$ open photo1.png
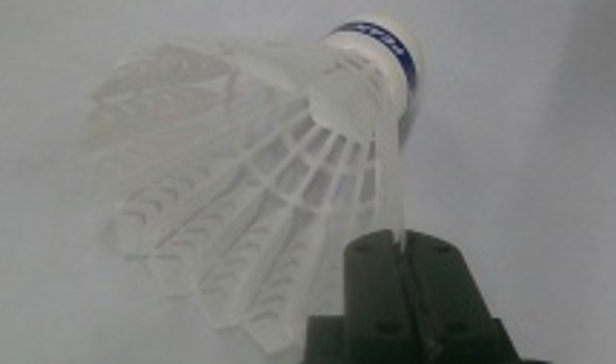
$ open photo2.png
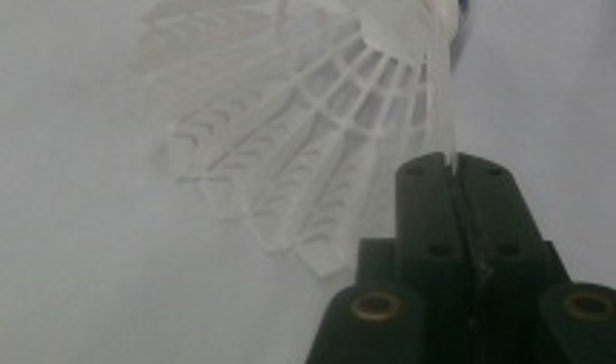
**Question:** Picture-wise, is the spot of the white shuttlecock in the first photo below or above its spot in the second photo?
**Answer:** Below

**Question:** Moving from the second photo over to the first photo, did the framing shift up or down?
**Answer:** Up

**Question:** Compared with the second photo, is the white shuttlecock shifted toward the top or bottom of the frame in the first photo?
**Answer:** Bottom

